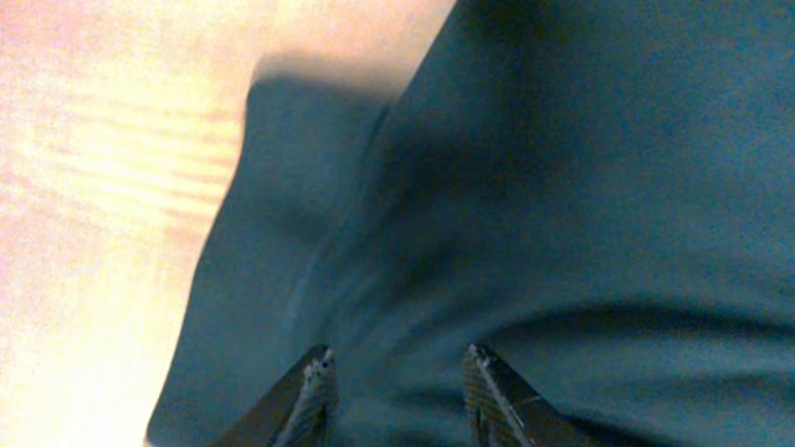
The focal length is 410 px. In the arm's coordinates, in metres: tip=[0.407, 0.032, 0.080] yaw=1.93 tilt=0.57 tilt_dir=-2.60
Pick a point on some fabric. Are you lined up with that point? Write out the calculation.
Fabric: pixel (564, 234)
Where the gripper would land: (421, 317)
Gap right in the image ≈ 0.065 m
Gap up in the image ≈ 0.039 m
Image right, in the arm's axes = (cos(yaw), sin(yaw)) = (cos(1.93), sin(1.93)) = (-0.352, 0.936)
Image up, in the arm's axes = (-sin(yaw), cos(yaw)) = (-0.936, -0.352)
Move = gap right × image right + gap up × image up = 0.065 × (-0.352, 0.936) + 0.039 × (-0.936, -0.352) = (-0.059, 0.047) m
New position = tip + move = (0.407, 0.032) + (-0.059, 0.047) = (0.348, 0.079) m
Length of the move = √((-0.059)² + 0.047²) = 0.075 m
Lined up (within 0.02 m)? 0.075 ≥ 0.02, so no
